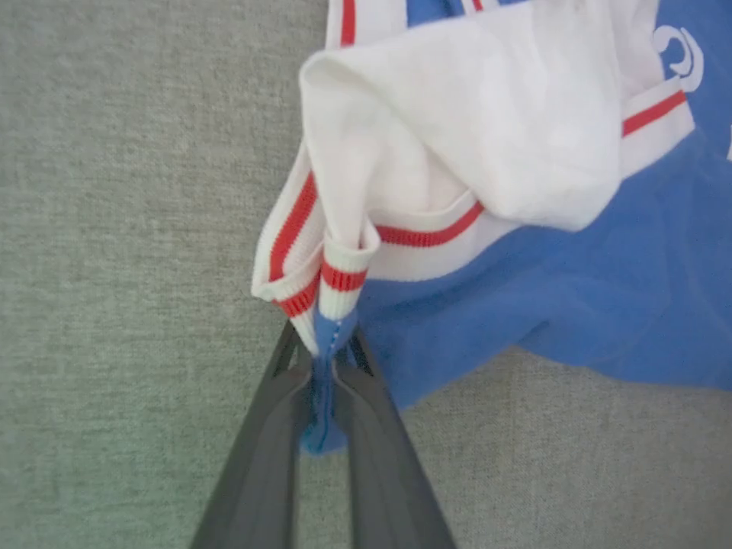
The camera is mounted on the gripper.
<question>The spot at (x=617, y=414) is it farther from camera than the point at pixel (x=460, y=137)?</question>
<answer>yep</answer>
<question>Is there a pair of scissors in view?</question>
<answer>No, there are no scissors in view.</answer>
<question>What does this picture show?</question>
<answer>A dark two-fingered gripper pinches part of a blue and white garment with red-striped trim, which lies on a grey fabric-like surface.</answer>
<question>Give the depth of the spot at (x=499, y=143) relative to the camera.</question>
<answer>about 0.098 m</answer>
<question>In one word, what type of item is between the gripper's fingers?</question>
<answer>Garment</answer>
